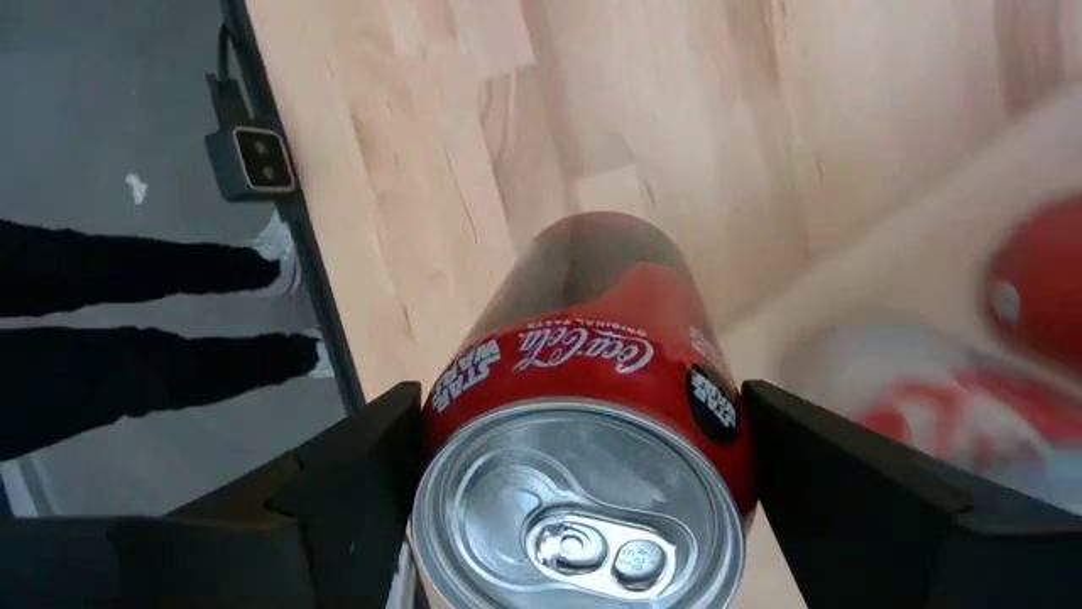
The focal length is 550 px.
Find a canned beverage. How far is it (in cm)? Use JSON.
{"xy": [584, 506], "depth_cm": 8.3}
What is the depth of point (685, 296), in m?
0.12
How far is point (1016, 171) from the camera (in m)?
0.30
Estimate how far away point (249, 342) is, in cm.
116.9
